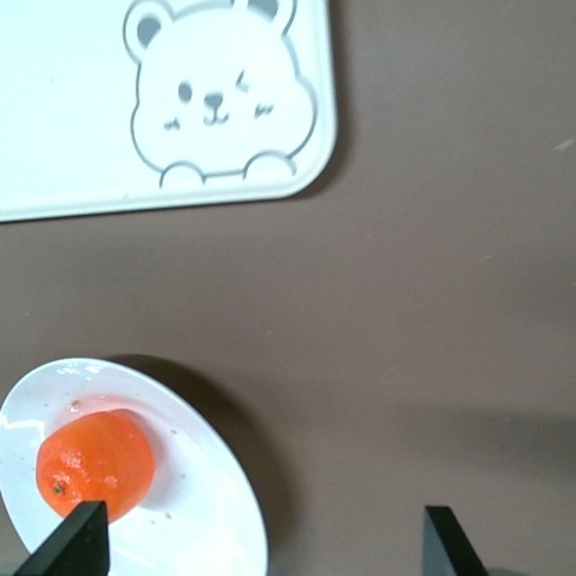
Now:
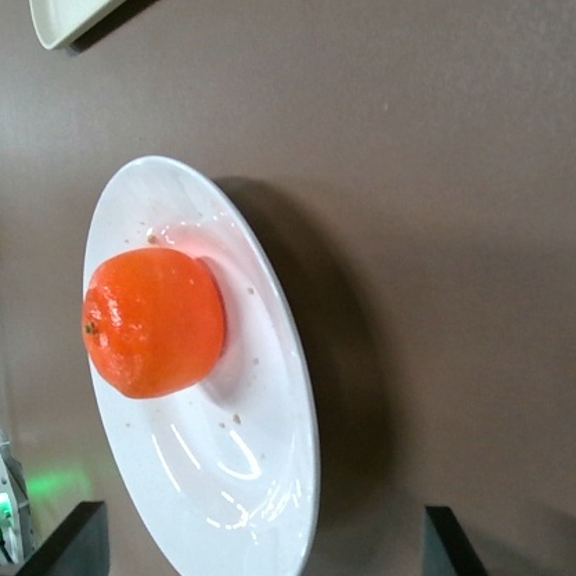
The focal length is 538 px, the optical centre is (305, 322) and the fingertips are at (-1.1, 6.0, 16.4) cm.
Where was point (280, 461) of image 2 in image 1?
[218, 537]
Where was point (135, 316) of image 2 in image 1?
[100, 473]
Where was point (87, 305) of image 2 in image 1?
[49, 471]
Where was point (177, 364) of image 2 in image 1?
[130, 495]
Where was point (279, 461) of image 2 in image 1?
[216, 537]
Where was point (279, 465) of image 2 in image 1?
[217, 539]
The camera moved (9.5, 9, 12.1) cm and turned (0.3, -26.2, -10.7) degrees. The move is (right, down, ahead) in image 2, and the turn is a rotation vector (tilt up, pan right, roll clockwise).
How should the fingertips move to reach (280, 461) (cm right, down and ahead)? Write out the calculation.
In image 1: (218, 537)
Lens distortion: small
Corrected for the turn = (218, 537) rotated by (-0.3, 26.2, 10.7) degrees = (428, 547)
Parallax in x = 428 - 280 = 148 px
Pixels from centre = 428 - 305 = 123 px
Depth = (focal length * move right - pixels from centre * move ahead) / parallax = (538 * 9.5 - 123 * 12.1) / 148 = (5111 - 1488.3) / 148 = 3622.7 / 148 = 24.5 cm
Right of the camera = (x - centre x) * depth / focal length = (280 - 305) * 24.5 / 538 = -1.1 cm
Down from the camera = (y - centre y) * depth / focal length = (461 - 322) * 24.5 / 538 = 6.3 cm
From the fingertips = (right, down, depth) - fingertips = (-1.1, 6.3, 24.5) - (-1.1, 6.0, 16.4) = (0.0, 0.3, 8.1) cm
Would the fingertips close on that exact spot? no
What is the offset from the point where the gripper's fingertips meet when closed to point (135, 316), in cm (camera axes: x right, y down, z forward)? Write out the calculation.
In image 1: (100, 473)
Lens distortion: small
Corrected for the turn = (100, 473) rotated by (-0.3, 26.2, 10.7) degrees = (331, 450)
Parallax in x = 331 - 135 = 196 px
Pixels from centre = 331 - 305 = 26 px
Depth = (focal length * move right - pixels from centre * move ahead) / parallax = (538 * 9.5 - 26 * 12.1) / 196 = (5111 - 314.6) / 196 = 4796.4 / 196 = 24.5 cm
Right of the camera = (x - centre x) * depth / focal length = (135 - 305) * 24.5 / 538 = -7.7 cm
Down from the camera = (y - centre y) * depth / focal length = (316 - 322) * 24.5 / 538 = -0.3 cm
From the fingertips = (right, down, depth) - fingertips = (-7.7, -0.3, 24.5) - (-1.1, 6.0, 16.4) = (-6.6, -6.3, 8.1) cm
Would the fingertips close on that exact spot? no
